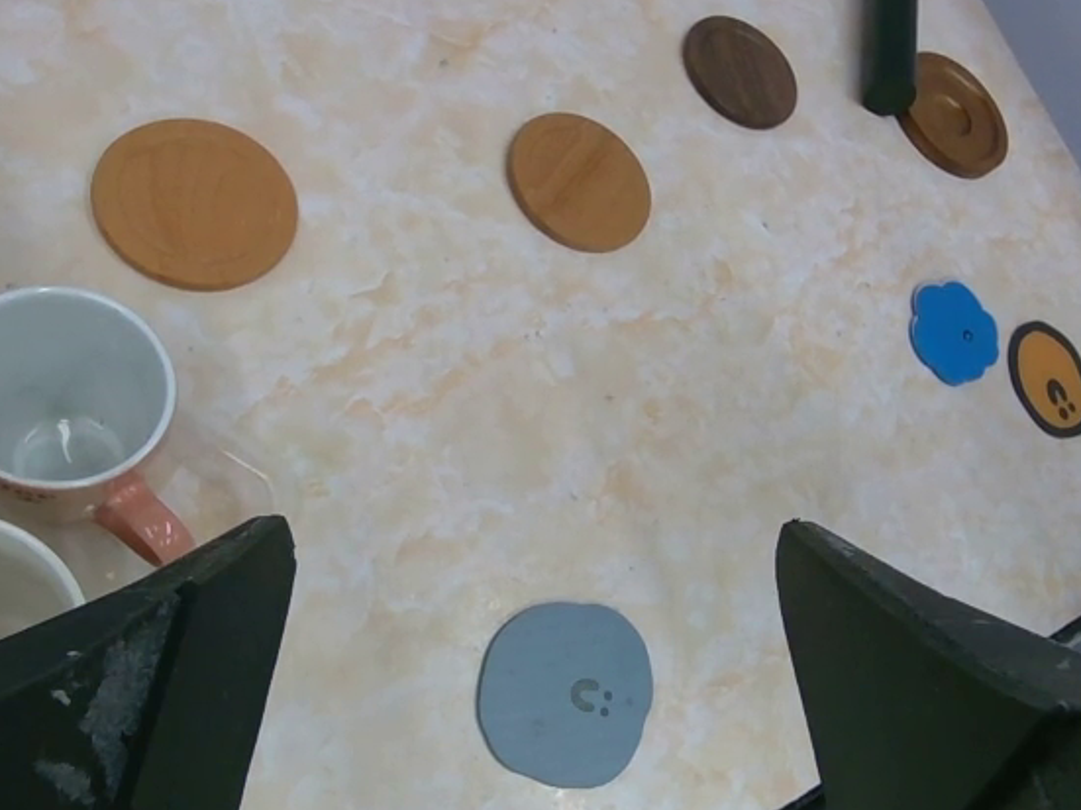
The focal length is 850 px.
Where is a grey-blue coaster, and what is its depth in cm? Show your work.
Location: (567, 667)
Opposite edges: (546, 784), (582, 605)
Span in pixels = √((582 − 546)² + (784 − 605)²) = 183 px
True span ≈ 8.1 cm
Distance = focal length × true span / span in pixels = 850 × 8.1 / 183 = 37.6 cm
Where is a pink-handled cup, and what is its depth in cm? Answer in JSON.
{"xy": [53, 393], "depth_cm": 32.5}
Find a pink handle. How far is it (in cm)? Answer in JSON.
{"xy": [136, 516], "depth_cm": 27.8}
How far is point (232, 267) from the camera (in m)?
0.39
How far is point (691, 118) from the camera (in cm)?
54.9
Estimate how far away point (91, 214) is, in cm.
37.7
